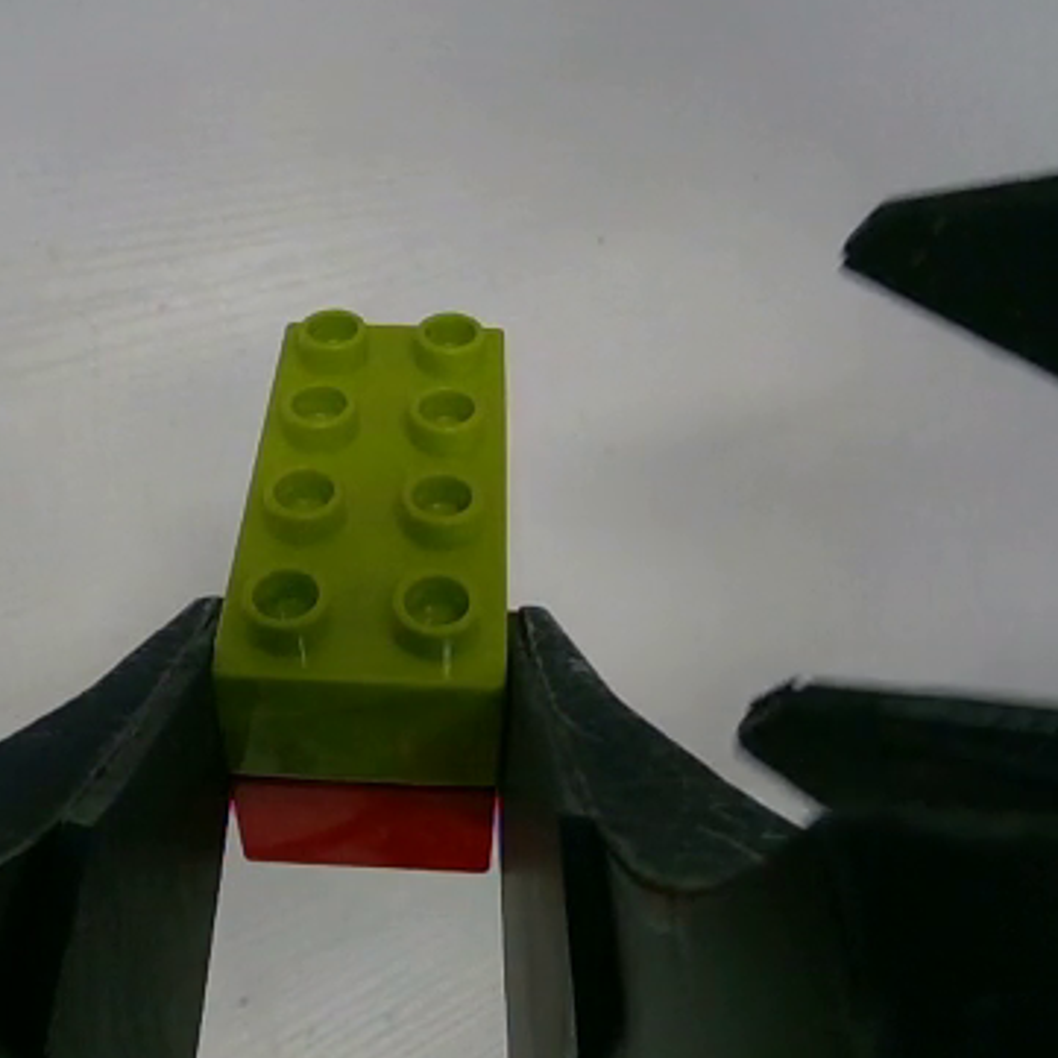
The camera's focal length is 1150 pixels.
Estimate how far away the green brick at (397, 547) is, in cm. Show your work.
True size ≈ 3.1 cm
Opposite edges: (240, 542), (506, 552)
Size in the image = √((506 − 240)² + (552 − 542)²) = 266 px
Distance from the camera = focal length × true size / size in the image = 1150 × 3.1 / 266 = 13.4 cm
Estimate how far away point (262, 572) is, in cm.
12.7
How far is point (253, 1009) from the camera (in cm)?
31.6
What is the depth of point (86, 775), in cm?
9.0
